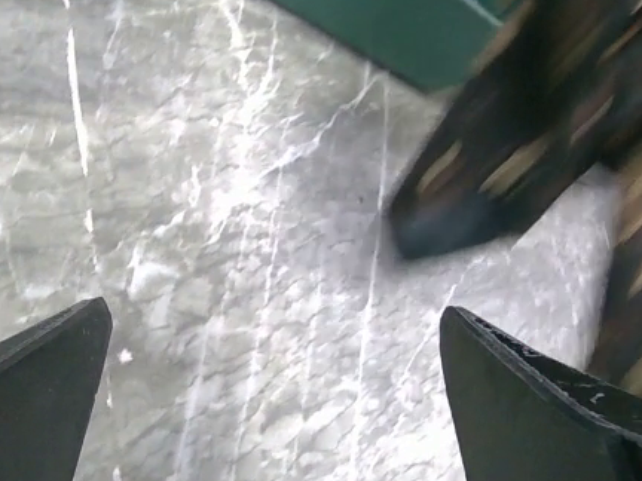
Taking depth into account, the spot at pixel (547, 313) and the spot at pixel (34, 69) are forty-three centimetres apart.
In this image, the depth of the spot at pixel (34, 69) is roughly twenty-three centimetres.
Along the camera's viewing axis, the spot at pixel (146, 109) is twenty-six centimetres out.
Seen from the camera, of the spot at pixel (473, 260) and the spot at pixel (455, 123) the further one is the spot at pixel (473, 260).
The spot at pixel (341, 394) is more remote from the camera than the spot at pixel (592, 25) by fourteen centimetres.
